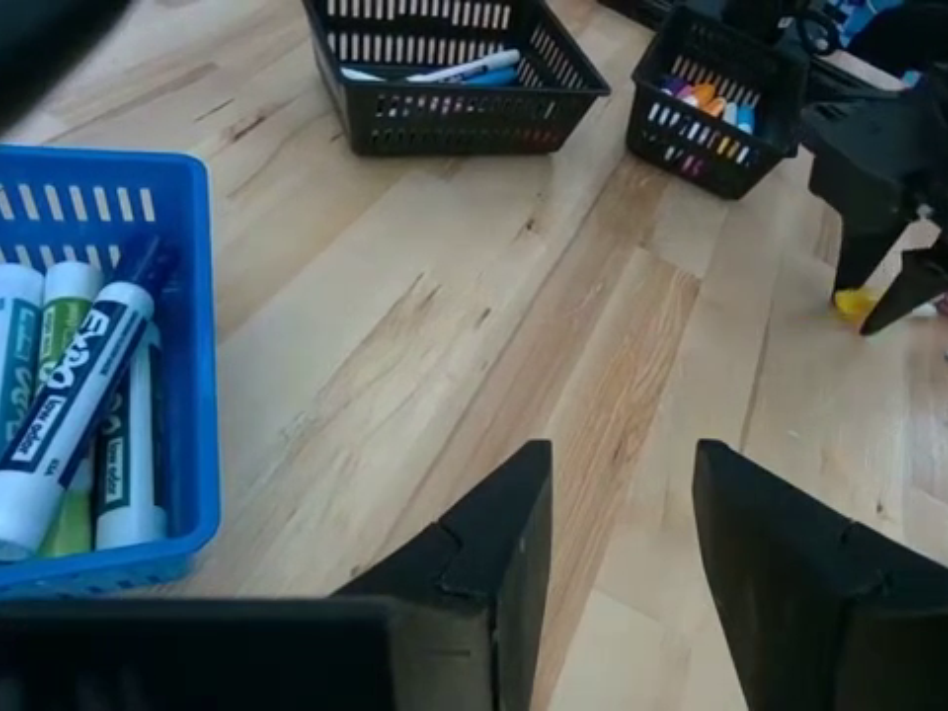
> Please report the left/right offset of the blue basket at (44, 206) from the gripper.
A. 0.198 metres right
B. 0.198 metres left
B. 0.198 metres left
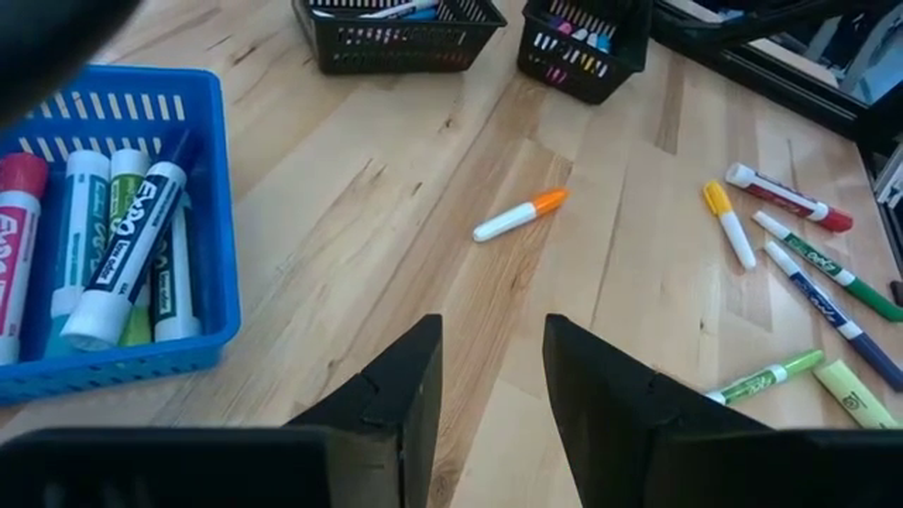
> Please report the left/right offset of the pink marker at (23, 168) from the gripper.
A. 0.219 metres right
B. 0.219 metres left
B. 0.219 metres left
